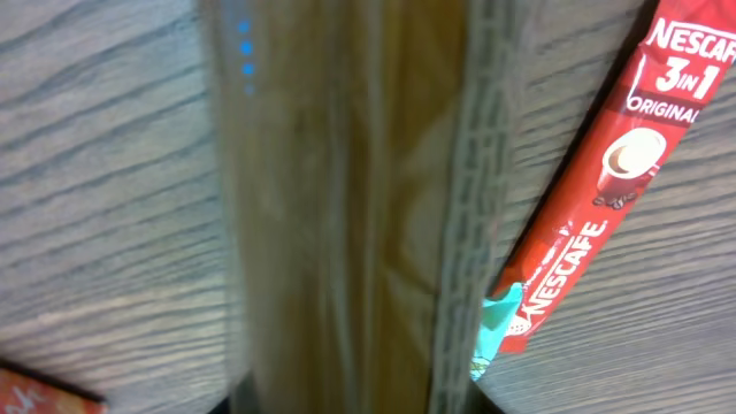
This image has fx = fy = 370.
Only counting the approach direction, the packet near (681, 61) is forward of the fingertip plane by 0.037 metres.
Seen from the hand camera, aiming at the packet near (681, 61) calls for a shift up.
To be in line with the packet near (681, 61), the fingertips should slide 0.086 metres to the right.
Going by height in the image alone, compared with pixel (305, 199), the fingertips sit lower.
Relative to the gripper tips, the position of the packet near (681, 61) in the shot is higher.
